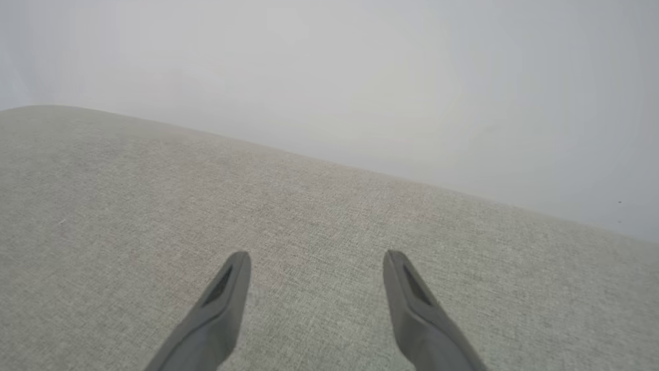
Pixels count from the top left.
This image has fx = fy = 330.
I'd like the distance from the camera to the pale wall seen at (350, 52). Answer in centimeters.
About 40.4 cm
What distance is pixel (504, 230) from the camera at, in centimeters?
About 25.4 cm
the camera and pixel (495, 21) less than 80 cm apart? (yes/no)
Yes
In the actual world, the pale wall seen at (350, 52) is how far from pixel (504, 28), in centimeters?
About 16.1 cm
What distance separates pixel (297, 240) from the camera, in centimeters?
About 21.8 cm
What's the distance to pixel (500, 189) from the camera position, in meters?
About 0.419 m
